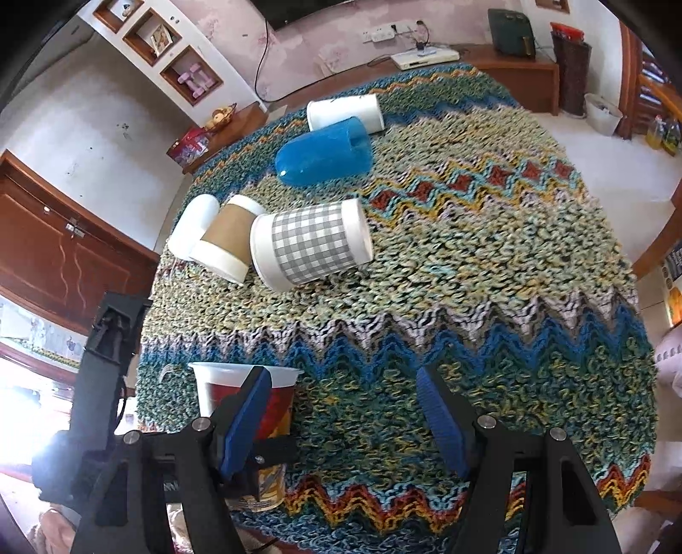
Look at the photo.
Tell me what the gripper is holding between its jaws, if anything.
Nothing; the jaws are open and empty
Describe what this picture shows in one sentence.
Black gripper jaws with blue pads reach over a table covered with a colourful knitted cloth, where several cups lie on their sides and a red-and-orange printed cup stands near the left jaw, in a room with wooden furniture.
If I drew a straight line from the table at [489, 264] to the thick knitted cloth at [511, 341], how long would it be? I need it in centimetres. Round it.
6
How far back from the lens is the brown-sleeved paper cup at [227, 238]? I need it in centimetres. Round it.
24
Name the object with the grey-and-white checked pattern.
A paper cup
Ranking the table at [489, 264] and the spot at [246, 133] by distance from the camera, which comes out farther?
spot at [246, 133]
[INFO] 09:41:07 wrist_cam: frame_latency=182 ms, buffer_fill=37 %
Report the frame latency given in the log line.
182 ms
